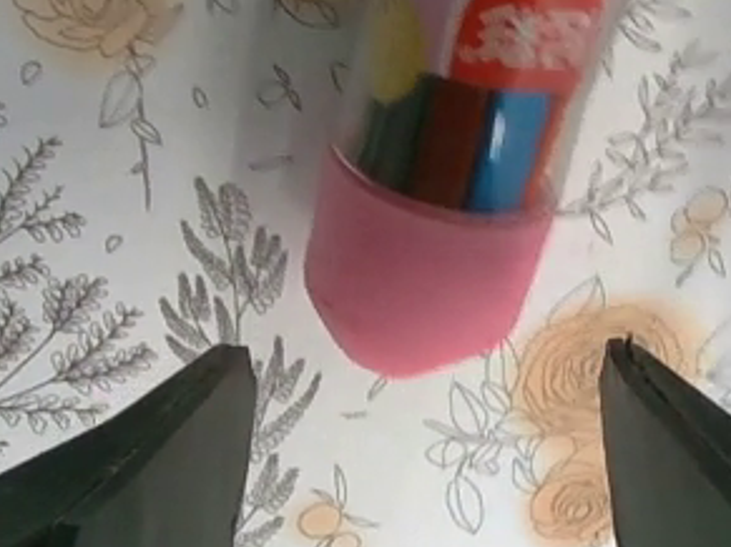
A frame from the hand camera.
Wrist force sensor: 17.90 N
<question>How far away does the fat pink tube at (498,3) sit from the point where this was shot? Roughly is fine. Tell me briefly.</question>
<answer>Estimated at 0.14 metres.</answer>
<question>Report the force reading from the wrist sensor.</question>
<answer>The wrist force sensor reads 17.90 N.</answer>
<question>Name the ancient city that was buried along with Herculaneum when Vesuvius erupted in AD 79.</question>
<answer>Pompeii was buried in that eruption.</answer>
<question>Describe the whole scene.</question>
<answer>A clear container with a pink end and a red label lies on a white surface printed with flowers and leafy sprigs. Coloured sticks, including blue, brown and dark green ones, show through its side. Two dark gripper fingers reach in from the lower corners.</answer>
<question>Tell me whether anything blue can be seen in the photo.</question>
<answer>Yes, there is.</answer>
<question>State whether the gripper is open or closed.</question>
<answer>It is open.</answer>
